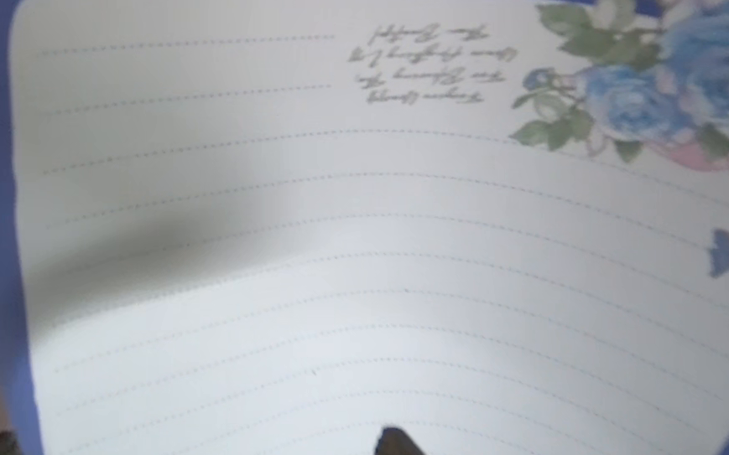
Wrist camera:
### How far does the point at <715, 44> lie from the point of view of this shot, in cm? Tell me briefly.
I'd say 10.5 centimeters.

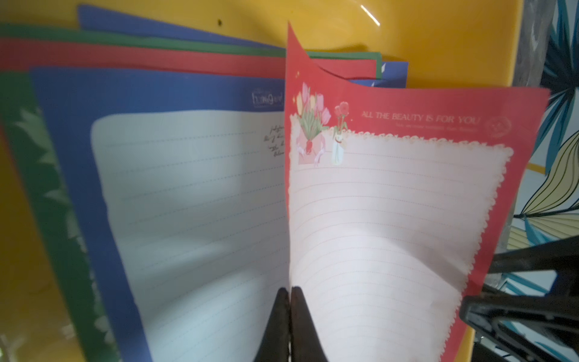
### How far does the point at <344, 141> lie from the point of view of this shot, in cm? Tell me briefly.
I'd say 12.2 centimeters.

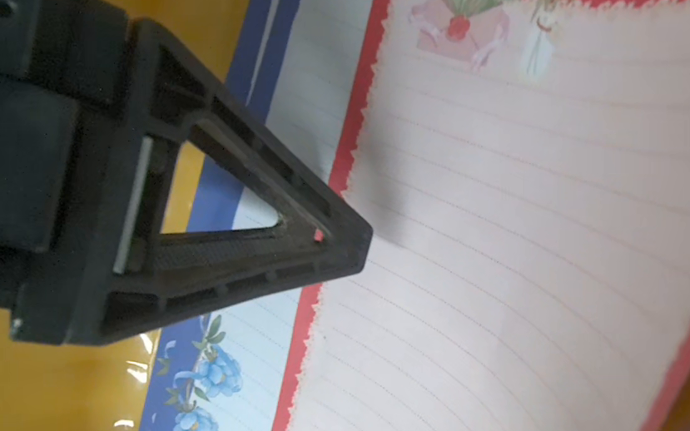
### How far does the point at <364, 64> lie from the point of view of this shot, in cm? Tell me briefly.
I'd say 19.7 centimeters.

